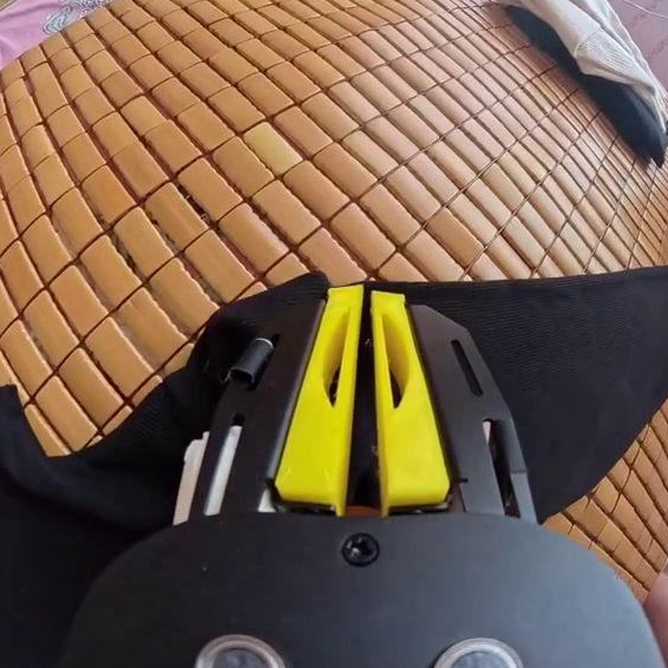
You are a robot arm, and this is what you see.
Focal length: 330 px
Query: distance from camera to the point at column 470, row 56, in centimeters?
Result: 23.2 centimeters
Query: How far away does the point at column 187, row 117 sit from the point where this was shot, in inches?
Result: 6.8 inches
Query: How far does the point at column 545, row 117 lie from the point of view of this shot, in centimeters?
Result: 24.0 centimeters
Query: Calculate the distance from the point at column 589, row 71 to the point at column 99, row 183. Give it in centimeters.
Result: 48.5 centimeters
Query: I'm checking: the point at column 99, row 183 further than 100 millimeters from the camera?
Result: yes
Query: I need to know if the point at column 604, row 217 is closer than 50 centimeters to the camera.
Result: yes
